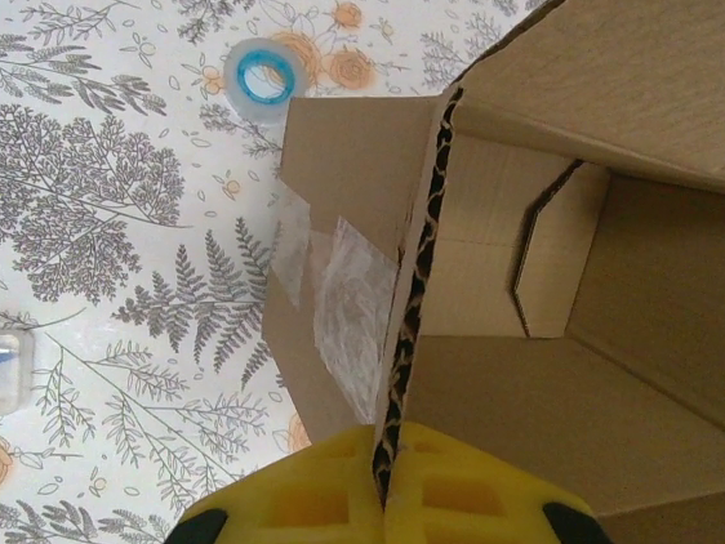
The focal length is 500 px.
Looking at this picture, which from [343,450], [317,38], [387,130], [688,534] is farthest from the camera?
[317,38]

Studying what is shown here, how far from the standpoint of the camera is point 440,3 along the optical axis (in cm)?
37.1

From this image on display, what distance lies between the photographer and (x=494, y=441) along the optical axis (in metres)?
0.22

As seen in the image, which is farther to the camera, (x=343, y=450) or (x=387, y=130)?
(x=387, y=130)

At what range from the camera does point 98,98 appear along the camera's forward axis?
0.29 m

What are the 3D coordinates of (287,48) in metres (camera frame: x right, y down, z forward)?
(-0.048, -0.144, 0.321)

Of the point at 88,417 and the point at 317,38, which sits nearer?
the point at 88,417

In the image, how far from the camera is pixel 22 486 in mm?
260

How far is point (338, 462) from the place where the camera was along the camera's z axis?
0.08 meters

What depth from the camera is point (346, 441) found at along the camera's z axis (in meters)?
0.08

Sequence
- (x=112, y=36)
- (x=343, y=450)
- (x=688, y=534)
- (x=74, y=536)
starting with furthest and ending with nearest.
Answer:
(x=112, y=36), (x=74, y=536), (x=688, y=534), (x=343, y=450)

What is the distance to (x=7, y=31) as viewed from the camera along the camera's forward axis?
0.904 feet

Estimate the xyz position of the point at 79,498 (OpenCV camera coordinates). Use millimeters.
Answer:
(-150, 120, 268)

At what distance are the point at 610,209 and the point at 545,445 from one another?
0.19 metres

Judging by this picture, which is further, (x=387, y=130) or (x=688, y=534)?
(x=688, y=534)

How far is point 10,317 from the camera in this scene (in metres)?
0.27

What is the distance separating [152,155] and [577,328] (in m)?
0.30

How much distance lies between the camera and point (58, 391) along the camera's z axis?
0.27m

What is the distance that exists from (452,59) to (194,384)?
28.8cm

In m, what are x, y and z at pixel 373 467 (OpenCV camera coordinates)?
(0.002, 0.029, 0.074)

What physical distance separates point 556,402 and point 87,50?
0.33 metres

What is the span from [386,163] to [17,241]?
9.17 inches
